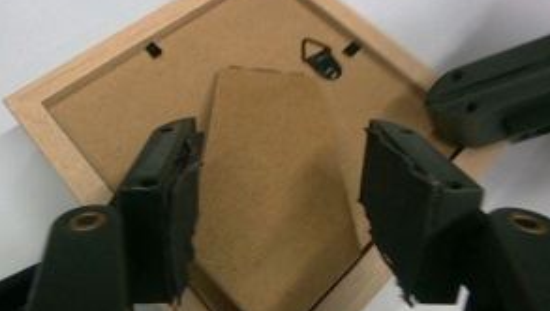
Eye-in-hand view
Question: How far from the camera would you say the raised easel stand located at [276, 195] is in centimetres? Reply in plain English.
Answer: Looking through the camera, the raised easel stand located at [276, 195] is about 11.7 centimeters away.

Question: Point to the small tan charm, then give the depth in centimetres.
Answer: No small tan charm in view, so I can't say.

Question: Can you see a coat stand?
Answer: no

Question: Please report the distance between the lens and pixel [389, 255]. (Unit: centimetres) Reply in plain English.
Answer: Seen from the camera, pixel [389, 255] lies at a depth of 8.7 centimeters.

